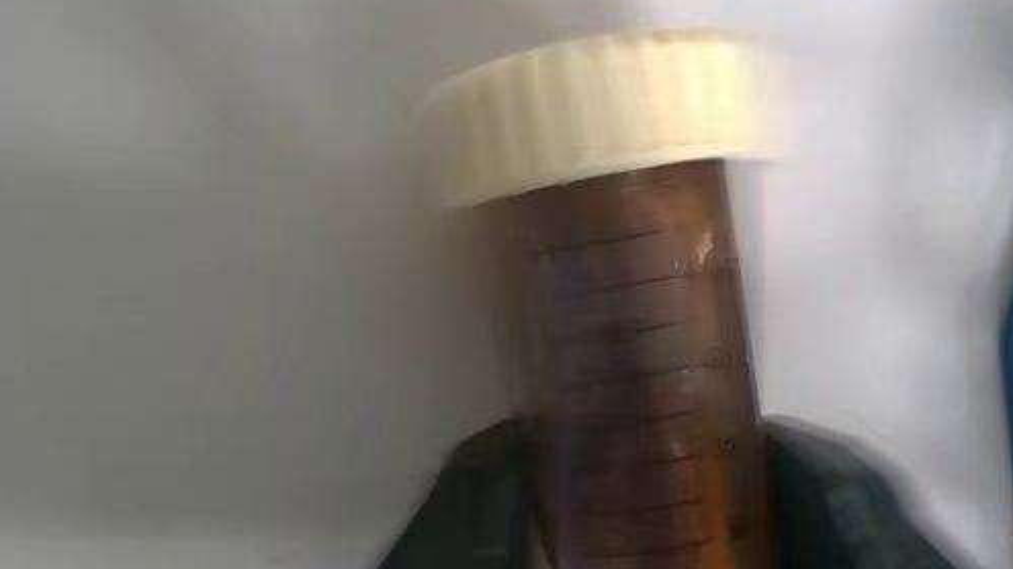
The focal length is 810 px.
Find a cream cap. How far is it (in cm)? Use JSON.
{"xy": [602, 111], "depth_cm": 7.4}
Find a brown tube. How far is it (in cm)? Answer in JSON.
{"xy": [643, 555], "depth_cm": 8.4}
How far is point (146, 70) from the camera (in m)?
0.09
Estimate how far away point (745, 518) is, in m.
0.09
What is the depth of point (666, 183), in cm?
7.8
